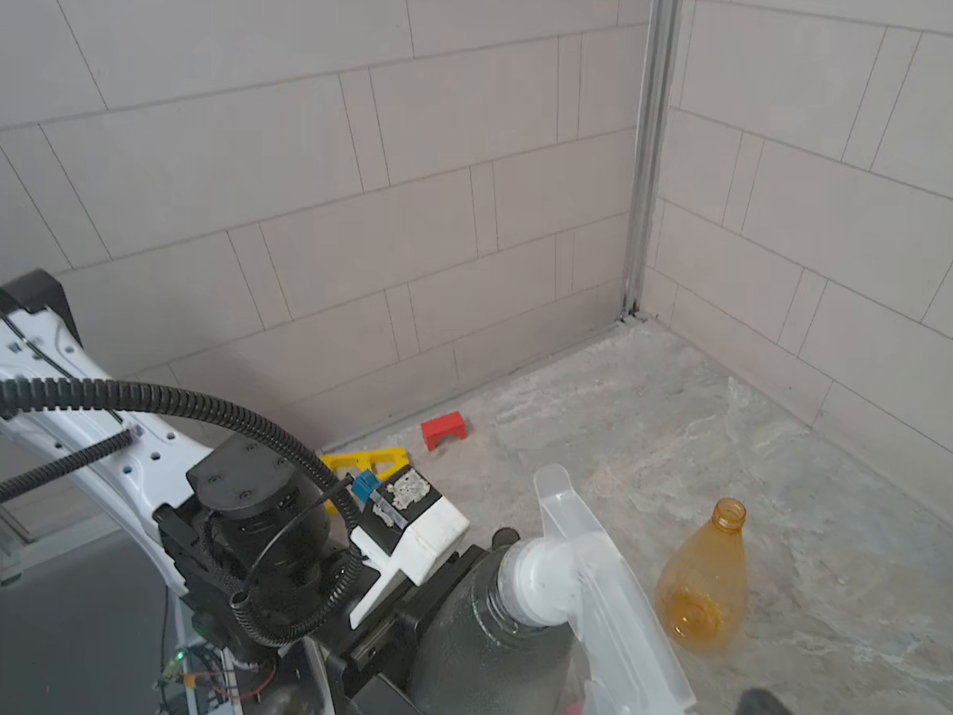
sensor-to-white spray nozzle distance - 7.1 inches
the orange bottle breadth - 3.5 inches
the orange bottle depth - 20.7 inches
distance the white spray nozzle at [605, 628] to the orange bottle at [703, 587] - 15.4 inches
